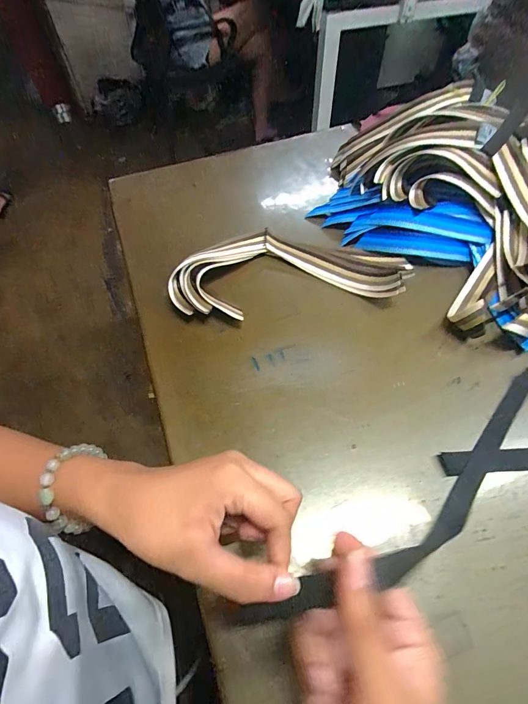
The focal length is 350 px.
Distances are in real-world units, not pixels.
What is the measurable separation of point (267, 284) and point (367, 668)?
35.1 cm

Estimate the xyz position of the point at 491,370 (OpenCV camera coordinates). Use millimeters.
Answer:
(228, 19, 347)

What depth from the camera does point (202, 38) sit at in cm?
166.0

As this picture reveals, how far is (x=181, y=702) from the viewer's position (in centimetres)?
31.2

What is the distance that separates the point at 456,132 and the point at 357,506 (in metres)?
0.419

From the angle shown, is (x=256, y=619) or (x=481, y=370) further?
(x=481, y=370)

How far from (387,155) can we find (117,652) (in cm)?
55.2

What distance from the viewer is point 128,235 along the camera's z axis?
60.3 centimetres

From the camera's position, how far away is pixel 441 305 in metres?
0.393

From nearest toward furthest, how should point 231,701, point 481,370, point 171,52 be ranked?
point 231,701 < point 481,370 < point 171,52

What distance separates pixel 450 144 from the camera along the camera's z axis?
1.315 ft

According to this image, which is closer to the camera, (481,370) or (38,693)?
(38,693)

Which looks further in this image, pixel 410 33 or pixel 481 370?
pixel 410 33

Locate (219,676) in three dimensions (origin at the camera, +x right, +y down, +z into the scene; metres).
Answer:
(-0.030, 0.221, 0.235)

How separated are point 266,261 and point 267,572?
1.139ft

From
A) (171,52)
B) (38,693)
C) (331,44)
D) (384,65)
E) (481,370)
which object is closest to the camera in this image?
(38,693)

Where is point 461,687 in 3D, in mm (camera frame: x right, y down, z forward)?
(127, 216, 223)

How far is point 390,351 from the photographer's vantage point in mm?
363

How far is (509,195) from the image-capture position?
0.386 metres

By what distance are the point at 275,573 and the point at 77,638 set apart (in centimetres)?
11.9

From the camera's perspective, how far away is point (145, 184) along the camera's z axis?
0.558 m

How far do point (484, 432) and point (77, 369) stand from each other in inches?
15.51

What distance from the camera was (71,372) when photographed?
0.352m
